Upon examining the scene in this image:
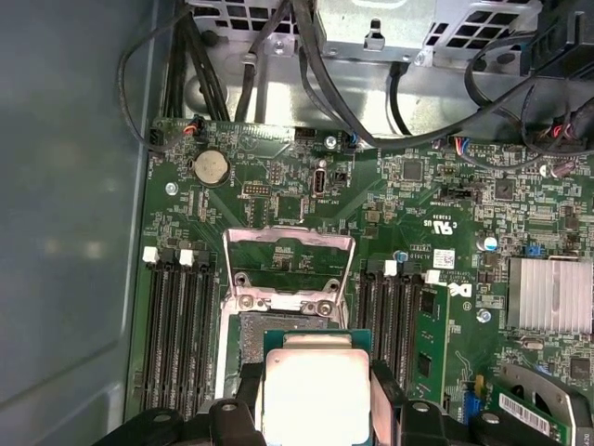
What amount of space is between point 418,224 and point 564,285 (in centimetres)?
9.0

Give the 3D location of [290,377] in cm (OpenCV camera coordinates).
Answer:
(-0.2, 5.9, 14.5)

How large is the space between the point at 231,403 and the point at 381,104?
20.5 centimetres

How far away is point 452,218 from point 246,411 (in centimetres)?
17.5

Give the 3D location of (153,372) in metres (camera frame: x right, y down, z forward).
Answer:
(-0.083, 0.085, 0.215)

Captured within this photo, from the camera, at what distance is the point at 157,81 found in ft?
0.758

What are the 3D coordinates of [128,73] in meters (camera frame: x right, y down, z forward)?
(-0.089, -0.082, 0.196)

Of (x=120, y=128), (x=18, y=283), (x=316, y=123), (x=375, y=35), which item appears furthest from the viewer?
(x=316, y=123)

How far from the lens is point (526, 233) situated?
22.6 cm

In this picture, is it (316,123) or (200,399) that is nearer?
(200,399)

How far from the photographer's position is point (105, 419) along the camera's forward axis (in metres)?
0.203

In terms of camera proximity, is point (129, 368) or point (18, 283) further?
point (129, 368)

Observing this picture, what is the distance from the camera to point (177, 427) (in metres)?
0.101

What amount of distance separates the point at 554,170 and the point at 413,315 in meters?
0.127

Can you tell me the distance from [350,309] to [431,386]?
59 millimetres

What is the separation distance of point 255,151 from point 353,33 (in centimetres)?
9.8

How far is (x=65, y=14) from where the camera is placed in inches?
5.53

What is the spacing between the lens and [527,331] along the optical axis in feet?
0.728

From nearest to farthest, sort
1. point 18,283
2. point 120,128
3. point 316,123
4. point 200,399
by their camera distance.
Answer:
point 18,283, point 120,128, point 200,399, point 316,123

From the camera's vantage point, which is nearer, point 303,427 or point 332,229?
point 303,427

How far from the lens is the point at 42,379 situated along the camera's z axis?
0.469 feet

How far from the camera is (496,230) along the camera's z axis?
22.6cm

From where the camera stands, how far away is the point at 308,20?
0.520 ft
